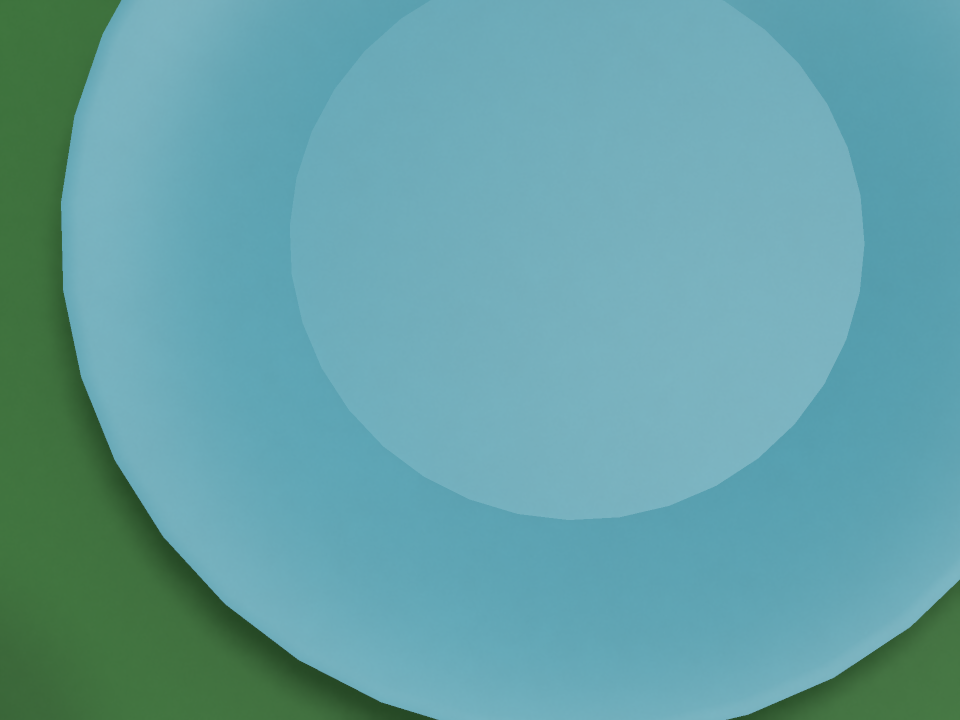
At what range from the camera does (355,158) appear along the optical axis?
1.680 feet

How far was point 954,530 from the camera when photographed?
1.595 feet

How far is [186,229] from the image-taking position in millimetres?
502

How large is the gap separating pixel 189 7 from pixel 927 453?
155 millimetres

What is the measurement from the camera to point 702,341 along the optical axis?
19.88 inches

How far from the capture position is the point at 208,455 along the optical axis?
1.615ft

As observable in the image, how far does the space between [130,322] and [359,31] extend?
70 mm

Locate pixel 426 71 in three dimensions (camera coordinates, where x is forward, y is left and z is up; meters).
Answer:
(0.515, 0.010, 0.053)

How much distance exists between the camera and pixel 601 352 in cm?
50.5

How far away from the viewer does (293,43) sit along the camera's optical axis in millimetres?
512

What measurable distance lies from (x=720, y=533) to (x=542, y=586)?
0.109ft

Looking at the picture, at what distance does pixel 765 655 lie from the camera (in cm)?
48.3

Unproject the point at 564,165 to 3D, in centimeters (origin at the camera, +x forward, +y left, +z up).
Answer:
(51.1, -1.6, 3.6)

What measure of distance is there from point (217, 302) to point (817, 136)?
11.4cm

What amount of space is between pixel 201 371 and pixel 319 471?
0.028 meters

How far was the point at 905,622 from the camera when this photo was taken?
482 mm

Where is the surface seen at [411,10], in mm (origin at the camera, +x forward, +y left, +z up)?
(517, 13, 65)

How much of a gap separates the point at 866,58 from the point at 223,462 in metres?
0.139
